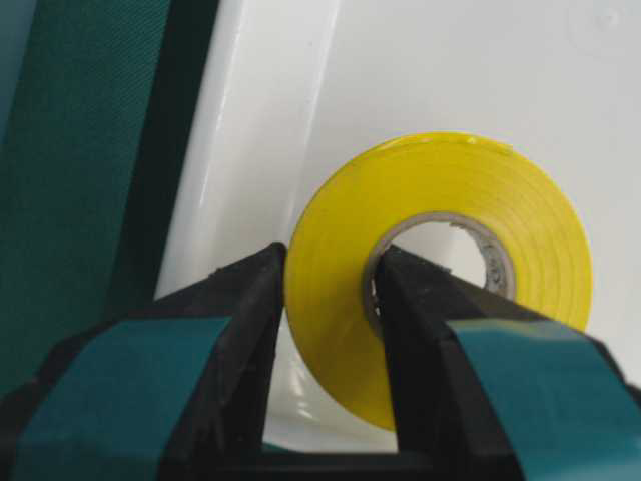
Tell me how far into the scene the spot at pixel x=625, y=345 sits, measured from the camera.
7.6 inches
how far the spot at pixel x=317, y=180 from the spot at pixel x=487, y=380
5.5 inches
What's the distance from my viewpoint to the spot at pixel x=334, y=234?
5.3 inches
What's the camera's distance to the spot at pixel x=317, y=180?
8.3 inches
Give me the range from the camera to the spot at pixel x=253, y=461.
3.1 inches
